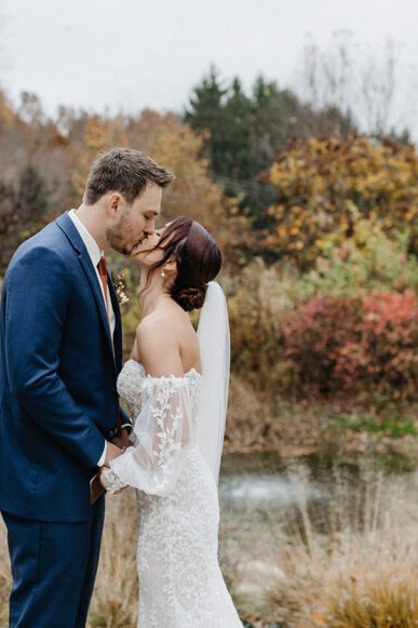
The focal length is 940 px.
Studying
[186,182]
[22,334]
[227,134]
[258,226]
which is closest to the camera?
[22,334]

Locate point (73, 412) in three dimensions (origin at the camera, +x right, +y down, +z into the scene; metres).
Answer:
(-0.37, 0.27, 2.57)

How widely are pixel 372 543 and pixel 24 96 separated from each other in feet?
78.9

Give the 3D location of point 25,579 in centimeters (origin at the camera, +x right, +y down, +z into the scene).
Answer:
(-52, 76, 262)

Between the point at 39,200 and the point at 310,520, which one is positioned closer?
the point at 310,520

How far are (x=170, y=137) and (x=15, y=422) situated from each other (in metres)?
19.9

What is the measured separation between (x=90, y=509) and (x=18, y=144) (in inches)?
953

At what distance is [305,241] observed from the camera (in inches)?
595

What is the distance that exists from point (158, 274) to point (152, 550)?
0.84m

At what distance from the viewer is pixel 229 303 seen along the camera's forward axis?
36.0 feet

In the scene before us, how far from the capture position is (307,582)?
4.80 metres

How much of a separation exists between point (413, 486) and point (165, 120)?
61.6ft

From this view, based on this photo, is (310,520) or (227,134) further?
(227,134)

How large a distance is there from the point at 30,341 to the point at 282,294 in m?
9.25

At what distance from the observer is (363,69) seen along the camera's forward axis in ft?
69.4

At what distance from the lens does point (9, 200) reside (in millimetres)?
11972

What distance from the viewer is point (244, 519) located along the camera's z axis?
685 centimetres

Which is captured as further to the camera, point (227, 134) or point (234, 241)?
point (227, 134)

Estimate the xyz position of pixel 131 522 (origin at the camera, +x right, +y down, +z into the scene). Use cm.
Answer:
(-42, 112, 500)

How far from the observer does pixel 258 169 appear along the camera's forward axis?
24.1m

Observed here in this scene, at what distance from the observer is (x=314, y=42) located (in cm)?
2140

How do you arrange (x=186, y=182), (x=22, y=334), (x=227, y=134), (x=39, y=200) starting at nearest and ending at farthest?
(x=22, y=334), (x=39, y=200), (x=186, y=182), (x=227, y=134)

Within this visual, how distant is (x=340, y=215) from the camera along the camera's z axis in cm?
1495
